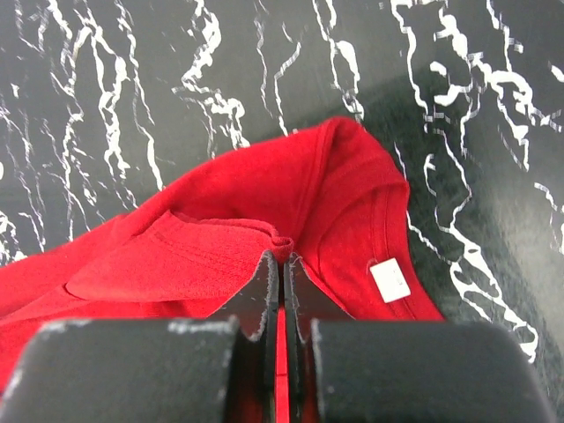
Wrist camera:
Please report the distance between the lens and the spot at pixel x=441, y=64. Estimated at 235 mm.
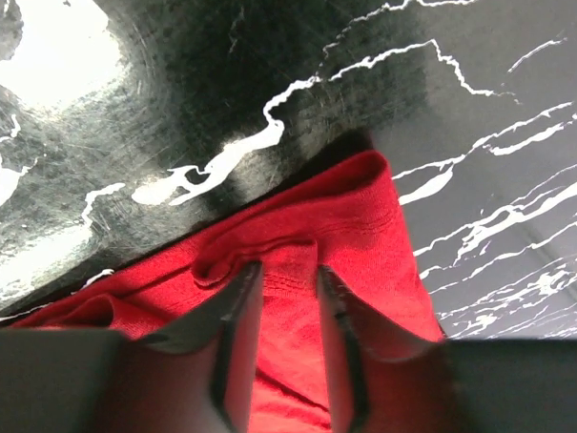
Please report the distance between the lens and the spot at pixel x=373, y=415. Estimated at 57 mm.
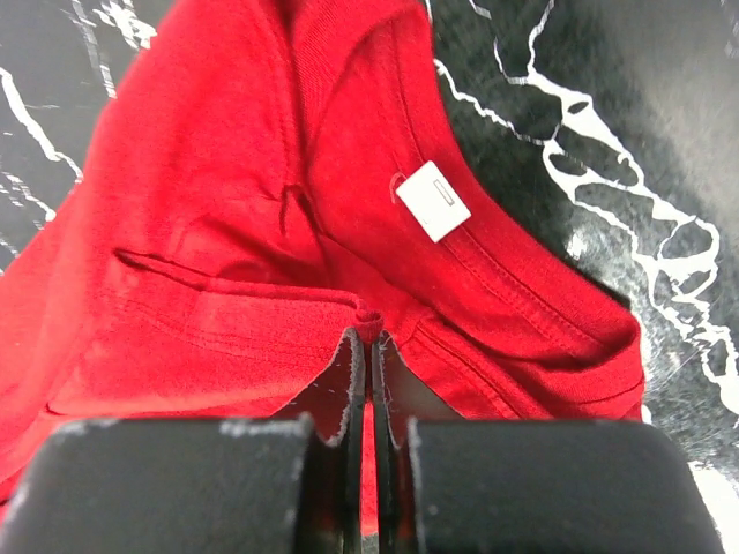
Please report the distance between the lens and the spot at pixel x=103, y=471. Estimated at 32 mm.
